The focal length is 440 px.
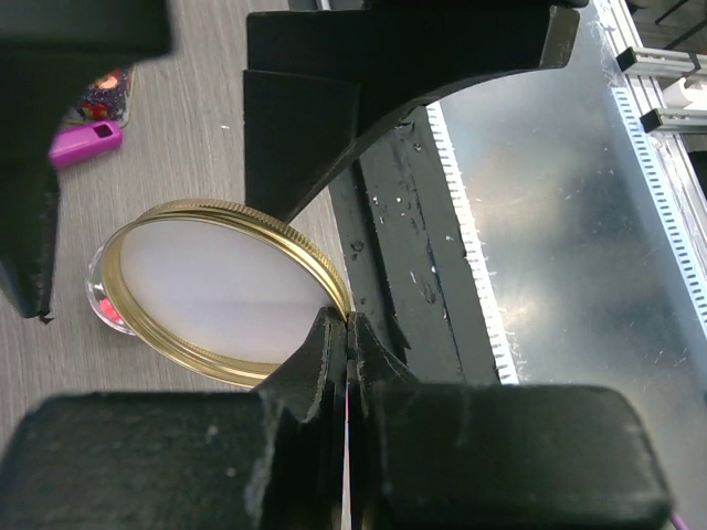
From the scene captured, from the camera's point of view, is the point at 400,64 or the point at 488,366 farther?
the point at 488,366

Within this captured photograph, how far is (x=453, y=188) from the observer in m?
0.516

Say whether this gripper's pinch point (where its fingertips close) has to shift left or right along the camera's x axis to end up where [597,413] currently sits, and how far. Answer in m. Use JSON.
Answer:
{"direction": "right", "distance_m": 0.022}

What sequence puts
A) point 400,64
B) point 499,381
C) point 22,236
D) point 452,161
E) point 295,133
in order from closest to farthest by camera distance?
1. point 22,236
2. point 400,64
3. point 295,133
4. point 499,381
5. point 452,161

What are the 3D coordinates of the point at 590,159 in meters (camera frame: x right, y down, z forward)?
(0.339, -0.155, 0.619)

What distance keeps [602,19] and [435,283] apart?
0.613 m

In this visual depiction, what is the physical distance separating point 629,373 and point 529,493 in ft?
2.024

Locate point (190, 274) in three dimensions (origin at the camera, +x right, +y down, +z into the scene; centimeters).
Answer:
(-5.4, 0.2, 14.3)

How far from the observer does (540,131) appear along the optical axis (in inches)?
23.57

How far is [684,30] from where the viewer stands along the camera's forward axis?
2.321 m

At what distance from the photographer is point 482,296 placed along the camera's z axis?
0.488 meters

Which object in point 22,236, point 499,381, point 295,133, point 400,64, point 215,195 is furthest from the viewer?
point 499,381

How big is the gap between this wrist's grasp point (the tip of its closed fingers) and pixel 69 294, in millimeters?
304

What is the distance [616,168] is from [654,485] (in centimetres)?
72.7

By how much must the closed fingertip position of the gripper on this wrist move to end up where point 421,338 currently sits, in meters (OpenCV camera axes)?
(0.072, 0.055, 0.299)

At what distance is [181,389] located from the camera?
35.9 cm

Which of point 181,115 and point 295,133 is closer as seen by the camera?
point 295,133

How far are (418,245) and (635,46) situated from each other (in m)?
0.562

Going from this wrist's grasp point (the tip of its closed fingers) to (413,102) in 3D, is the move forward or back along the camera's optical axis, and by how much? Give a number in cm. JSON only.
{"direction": "back", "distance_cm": 3.5}

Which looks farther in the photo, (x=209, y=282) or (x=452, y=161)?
(x=452, y=161)

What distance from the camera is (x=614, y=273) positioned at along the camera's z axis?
576 millimetres

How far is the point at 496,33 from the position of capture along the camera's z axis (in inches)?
3.74

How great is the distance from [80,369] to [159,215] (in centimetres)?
28.6

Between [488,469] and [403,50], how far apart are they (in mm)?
105

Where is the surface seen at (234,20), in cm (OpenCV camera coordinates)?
(-13.3, -27.4, 47.7)

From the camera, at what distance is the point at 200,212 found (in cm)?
11.8

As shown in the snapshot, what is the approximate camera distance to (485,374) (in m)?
0.461
